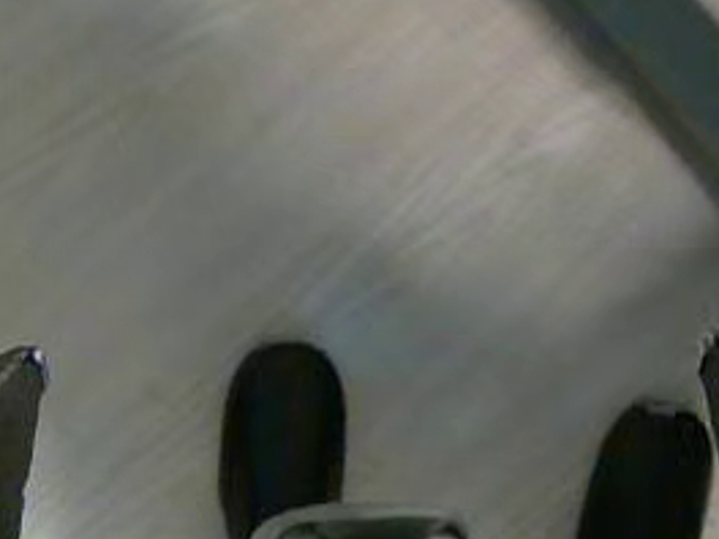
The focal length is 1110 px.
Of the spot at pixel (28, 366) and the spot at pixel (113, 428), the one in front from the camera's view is the spot at pixel (28, 366).
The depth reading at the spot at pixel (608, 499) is 63.8 cm.
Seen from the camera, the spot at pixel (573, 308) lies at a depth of 66.4 cm.
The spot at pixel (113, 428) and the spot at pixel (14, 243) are 12.0 cm apart.
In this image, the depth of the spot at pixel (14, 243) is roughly 62.9 cm.
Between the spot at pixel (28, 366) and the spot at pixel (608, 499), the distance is 57.0 cm.
